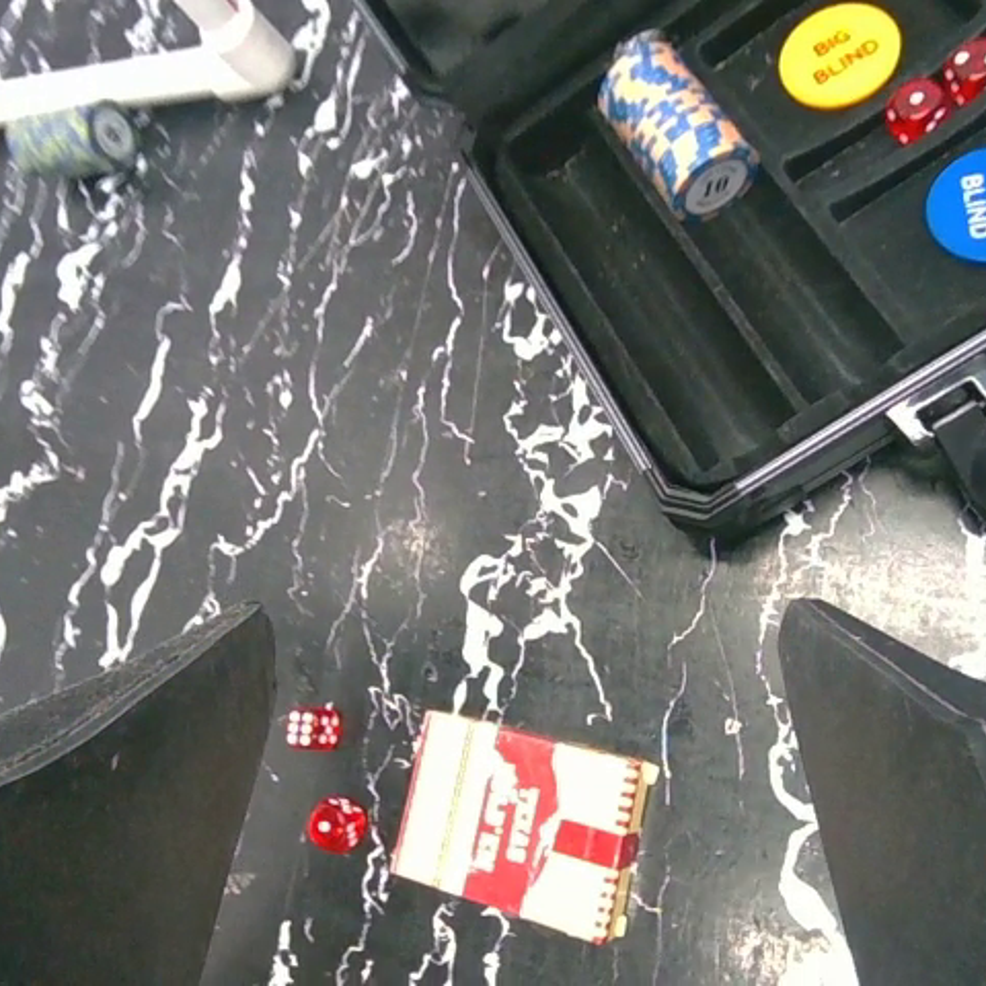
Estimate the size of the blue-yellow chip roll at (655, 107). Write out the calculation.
Real size ≈ 7.9 cm
Opposite edges: (614, 54), (729, 202)
Size in pixels = √((729 - 614)² + (202 - 54)²) = 187 px
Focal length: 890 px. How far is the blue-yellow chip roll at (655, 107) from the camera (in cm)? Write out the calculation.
Distance from the camera = focal length · real size / size in pixels = 890 · 7.9 / 187 = 37.6 cm
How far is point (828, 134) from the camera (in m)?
0.358
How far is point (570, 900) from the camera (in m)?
0.325
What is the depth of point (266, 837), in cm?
40.2
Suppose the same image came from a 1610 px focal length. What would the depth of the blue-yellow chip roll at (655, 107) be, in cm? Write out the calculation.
Distance from the camera = focal length · real size / size in pixels = 1610 · 7.9 / 187 = 68.0 cm
